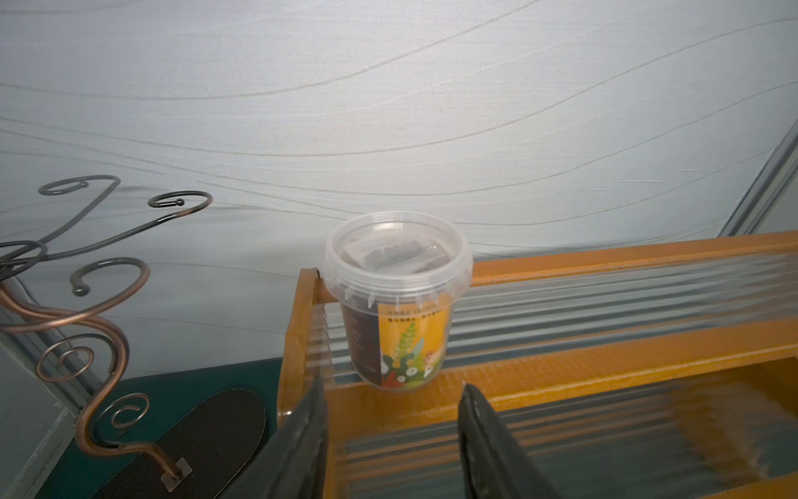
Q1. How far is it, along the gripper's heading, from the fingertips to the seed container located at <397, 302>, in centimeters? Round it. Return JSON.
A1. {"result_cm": 3}

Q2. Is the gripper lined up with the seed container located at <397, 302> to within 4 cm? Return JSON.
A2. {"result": true}

